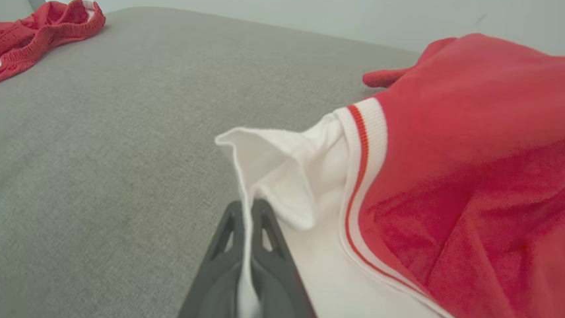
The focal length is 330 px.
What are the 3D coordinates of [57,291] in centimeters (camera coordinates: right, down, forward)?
(-13.2, 7.6, 17.0)

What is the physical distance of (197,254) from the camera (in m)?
0.18

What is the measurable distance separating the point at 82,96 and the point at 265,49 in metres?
0.20

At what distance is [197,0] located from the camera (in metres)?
0.74

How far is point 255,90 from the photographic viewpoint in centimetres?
30.1

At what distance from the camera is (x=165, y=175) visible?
22.8cm

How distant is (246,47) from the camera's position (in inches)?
14.85

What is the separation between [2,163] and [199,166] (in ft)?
0.61

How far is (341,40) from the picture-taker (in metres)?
0.39

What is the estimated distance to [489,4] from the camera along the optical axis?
18.62 inches

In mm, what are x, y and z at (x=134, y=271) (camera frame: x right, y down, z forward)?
(-85, 64, 175)

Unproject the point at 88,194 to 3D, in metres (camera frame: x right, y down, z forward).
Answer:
(-0.139, 0.025, 0.222)

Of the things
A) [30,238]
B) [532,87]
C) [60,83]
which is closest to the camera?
[532,87]

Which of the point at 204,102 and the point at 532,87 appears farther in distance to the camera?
the point at 204,102

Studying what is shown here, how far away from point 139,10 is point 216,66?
0.28m

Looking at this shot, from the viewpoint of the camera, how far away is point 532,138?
0.507ft

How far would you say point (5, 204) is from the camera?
226mm

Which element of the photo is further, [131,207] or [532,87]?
[131,207]

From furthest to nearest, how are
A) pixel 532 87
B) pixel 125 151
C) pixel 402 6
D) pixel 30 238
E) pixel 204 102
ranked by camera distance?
pixel 402 6, pixel 204 102, pixel 125 151, pixel 30 238, pixel 532 87

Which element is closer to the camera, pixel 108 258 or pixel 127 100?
pixel 108 258

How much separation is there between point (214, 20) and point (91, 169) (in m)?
0.30

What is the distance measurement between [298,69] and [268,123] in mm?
93

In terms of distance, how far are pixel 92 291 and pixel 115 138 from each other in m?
0.14
